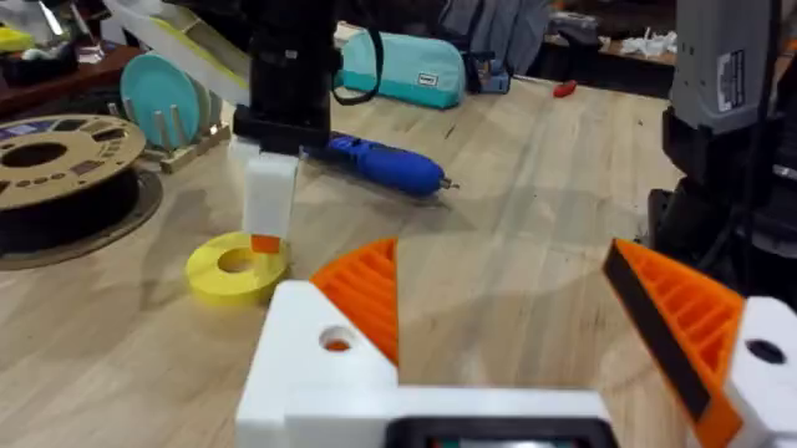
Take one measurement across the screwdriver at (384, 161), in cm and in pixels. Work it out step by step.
Physical size ≈ 4.4 cm
Edge pixels: (377, 182), (389, 147)
Size in the image = sqrt((389 - 377)^2 + (182 - 147)^2) = 37 px
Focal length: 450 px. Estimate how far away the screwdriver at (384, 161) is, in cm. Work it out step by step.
Depth = focal length * physical size / size in the image = 450 * 4.4 / 37 = 53.5 cm
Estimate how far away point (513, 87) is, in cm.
86.8
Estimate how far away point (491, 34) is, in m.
1.749
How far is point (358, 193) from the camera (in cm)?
53.4
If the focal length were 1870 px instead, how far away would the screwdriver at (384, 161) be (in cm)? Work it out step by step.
Depth = focal length * physical size / size in the image = 1870 * 4.4 / 37 = 222.4 cm
